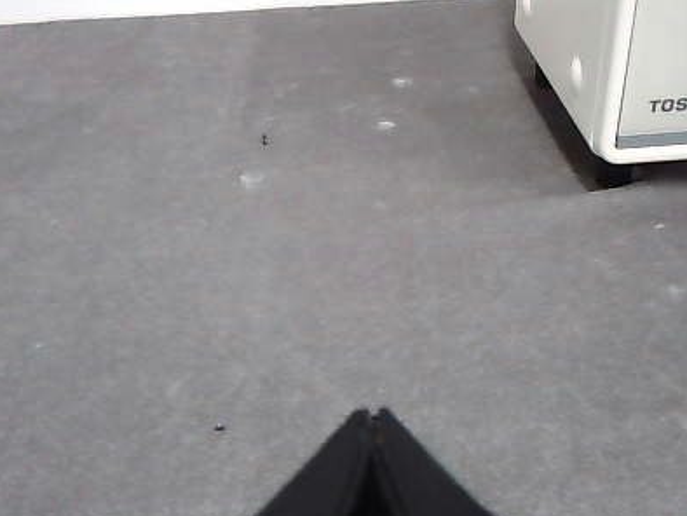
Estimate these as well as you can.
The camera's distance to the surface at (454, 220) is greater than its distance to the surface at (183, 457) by 12.0 cm.
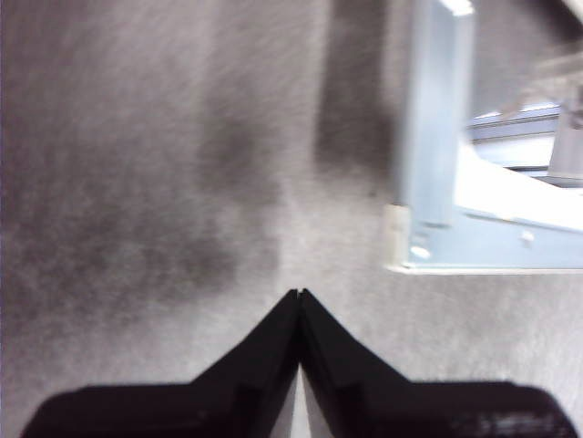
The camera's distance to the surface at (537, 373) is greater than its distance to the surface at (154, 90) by 21.6 cm.
